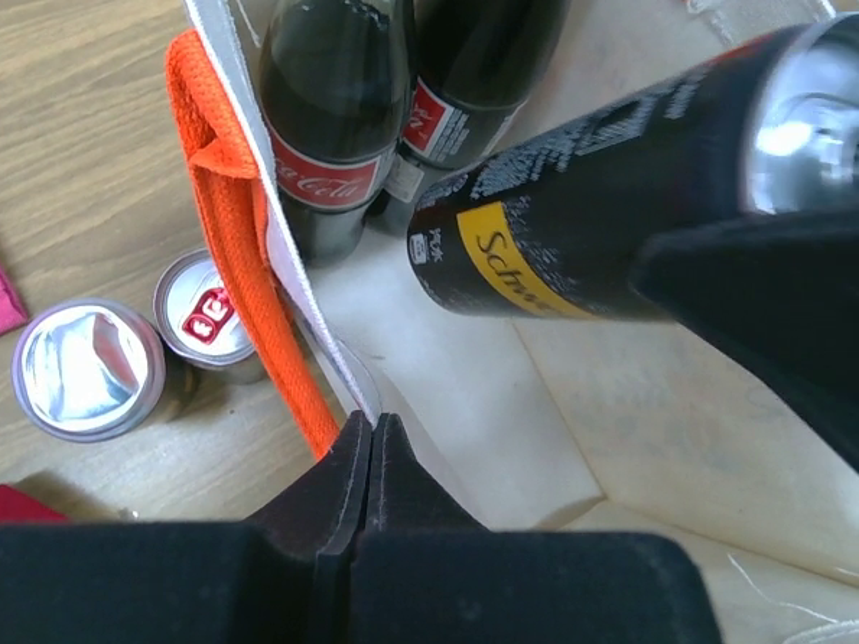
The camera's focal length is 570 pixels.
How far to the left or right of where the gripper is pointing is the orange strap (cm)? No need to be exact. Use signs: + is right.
-4
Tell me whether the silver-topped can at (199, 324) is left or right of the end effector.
left
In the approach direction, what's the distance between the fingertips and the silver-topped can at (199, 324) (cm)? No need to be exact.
8
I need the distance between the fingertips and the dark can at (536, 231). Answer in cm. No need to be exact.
6
